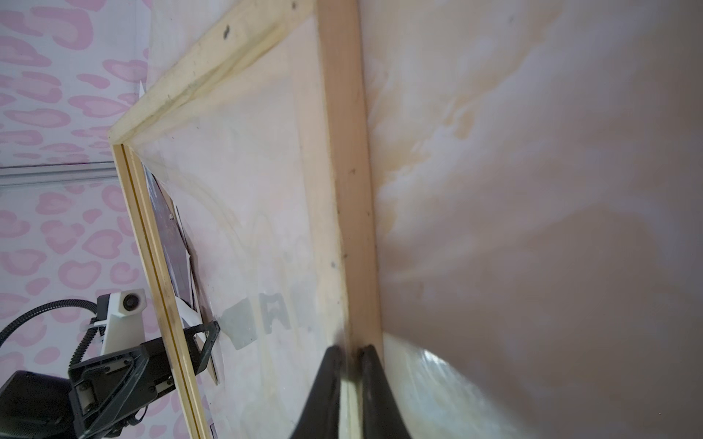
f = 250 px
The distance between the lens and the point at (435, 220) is 3.0 in.
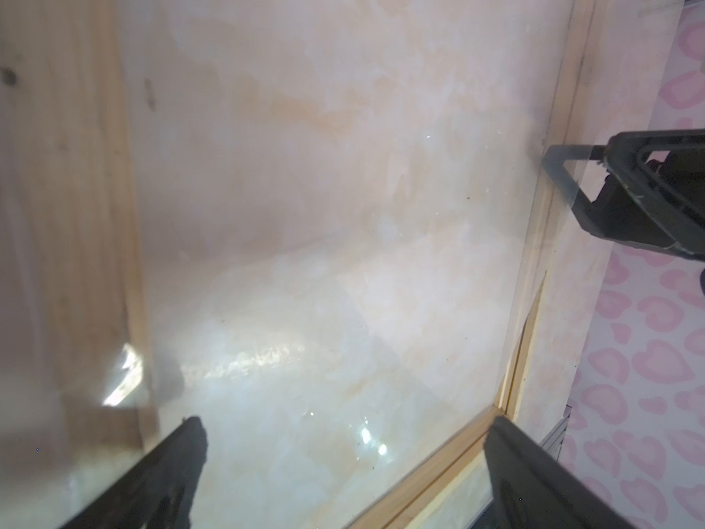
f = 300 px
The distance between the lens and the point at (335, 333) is 5.9 in.
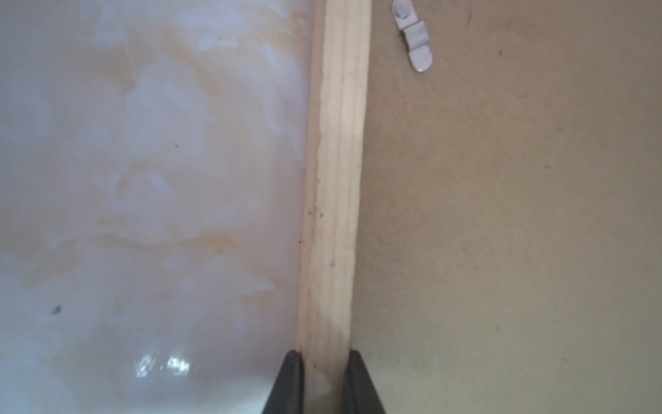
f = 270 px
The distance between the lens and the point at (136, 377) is 3.3 in.
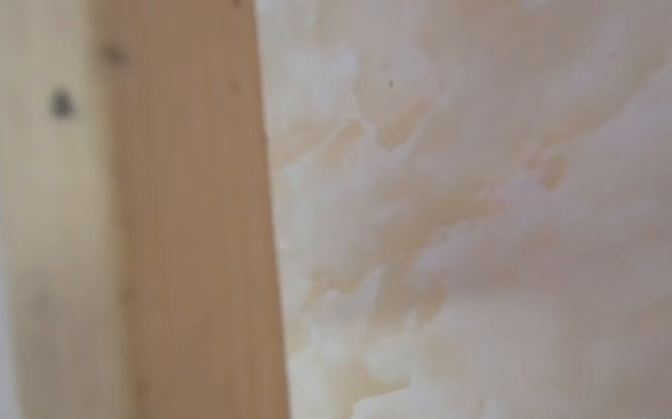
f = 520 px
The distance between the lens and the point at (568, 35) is 4.0 in.
